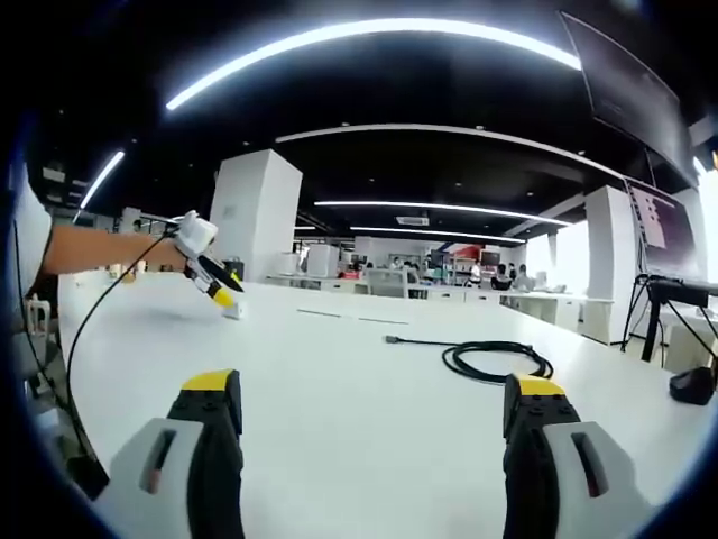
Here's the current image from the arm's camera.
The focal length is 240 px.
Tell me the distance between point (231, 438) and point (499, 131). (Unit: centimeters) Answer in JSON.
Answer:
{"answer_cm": 336.8}
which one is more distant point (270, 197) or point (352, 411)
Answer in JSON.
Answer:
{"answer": "point (270, 197)"}
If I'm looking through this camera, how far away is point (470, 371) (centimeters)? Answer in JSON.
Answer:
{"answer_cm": 24.9}
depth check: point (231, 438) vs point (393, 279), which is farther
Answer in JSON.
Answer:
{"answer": "point (393, 279)"}
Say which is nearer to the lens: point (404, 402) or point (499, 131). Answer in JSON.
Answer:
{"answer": "point (404, 402)"}
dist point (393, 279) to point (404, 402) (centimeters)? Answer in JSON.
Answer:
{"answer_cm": 206.2}
